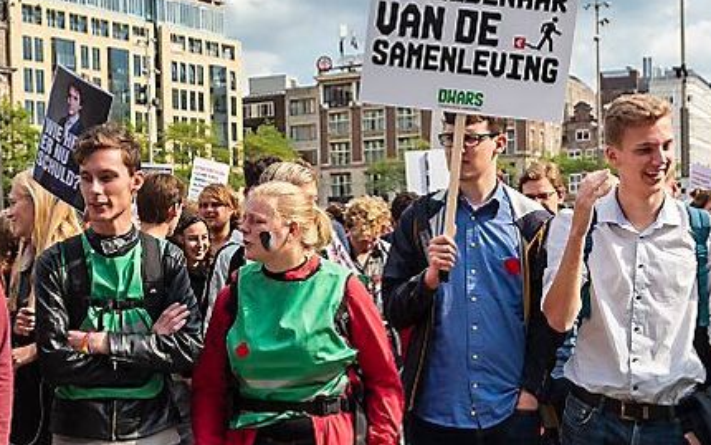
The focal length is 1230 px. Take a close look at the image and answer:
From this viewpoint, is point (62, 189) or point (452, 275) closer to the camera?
point (452, 275)

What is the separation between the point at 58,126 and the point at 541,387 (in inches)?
161

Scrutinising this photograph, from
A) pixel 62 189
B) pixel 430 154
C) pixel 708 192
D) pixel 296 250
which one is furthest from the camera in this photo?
pixel 708 192

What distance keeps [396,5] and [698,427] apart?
2406mm

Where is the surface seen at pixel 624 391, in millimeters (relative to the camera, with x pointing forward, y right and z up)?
(4939, 1025, -654)

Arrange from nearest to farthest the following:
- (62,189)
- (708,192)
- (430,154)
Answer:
(62,189)
(430,154)
(708,192)

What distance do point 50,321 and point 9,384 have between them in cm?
36

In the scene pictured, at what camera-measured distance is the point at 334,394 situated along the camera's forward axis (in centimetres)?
485

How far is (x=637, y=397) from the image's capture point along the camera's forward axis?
4929mm

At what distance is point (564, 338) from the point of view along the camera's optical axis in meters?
5.48

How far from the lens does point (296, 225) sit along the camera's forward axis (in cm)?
481

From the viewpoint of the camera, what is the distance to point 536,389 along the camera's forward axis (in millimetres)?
5392

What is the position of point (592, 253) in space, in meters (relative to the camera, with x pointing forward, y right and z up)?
(5.12, 0.94, -0.13)

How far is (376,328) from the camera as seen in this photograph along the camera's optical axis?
16.1 feet

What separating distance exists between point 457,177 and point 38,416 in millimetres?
2321

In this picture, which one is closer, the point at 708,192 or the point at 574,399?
the point at 574,399

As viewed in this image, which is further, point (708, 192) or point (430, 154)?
point (708, 192)

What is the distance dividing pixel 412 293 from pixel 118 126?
143 centimetres

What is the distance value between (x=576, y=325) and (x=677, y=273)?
44 cm

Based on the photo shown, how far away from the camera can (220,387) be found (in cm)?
488

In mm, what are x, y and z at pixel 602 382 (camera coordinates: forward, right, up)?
(4980, 953, -629)

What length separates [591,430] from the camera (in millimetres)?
5035

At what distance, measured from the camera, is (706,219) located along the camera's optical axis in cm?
512
